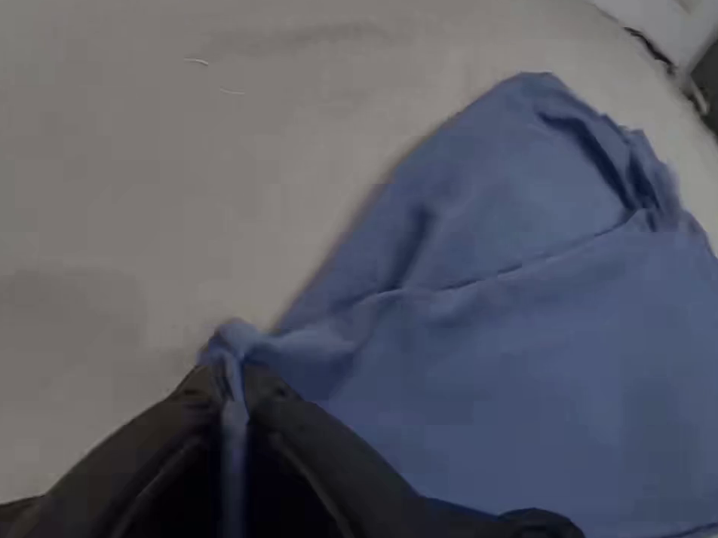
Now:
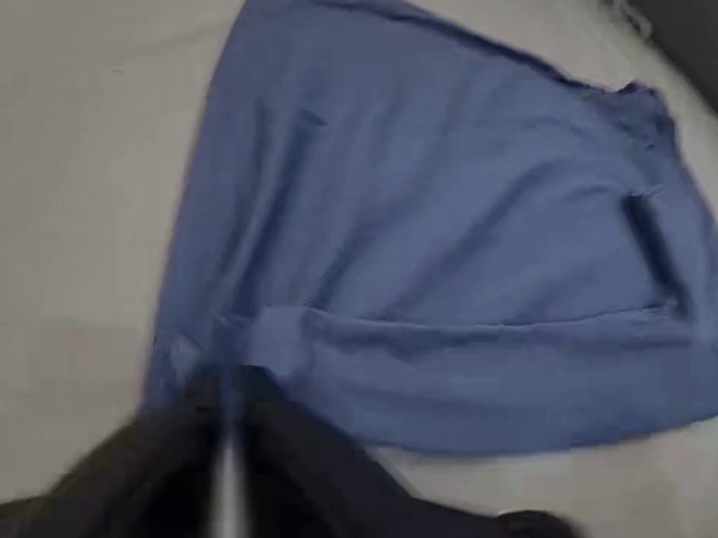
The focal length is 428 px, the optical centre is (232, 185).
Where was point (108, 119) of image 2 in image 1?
[198, 152]
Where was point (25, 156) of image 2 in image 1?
[71, 194]
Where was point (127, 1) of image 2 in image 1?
out of view
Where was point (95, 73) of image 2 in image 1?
[181, 78]
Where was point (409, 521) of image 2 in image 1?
on the gripper
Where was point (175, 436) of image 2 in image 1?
on the gripper
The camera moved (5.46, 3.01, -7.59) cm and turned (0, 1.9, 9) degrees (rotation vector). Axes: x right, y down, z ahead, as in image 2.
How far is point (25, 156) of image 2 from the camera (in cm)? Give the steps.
Same point in image 1: (71, 194)
Lens distortion: too large to triangulate
Depth ≈ 22.8 cm
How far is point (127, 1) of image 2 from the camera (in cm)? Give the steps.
Same point in image 1: out of view, so can't triangulate
Depth ≈ 34.0 cm
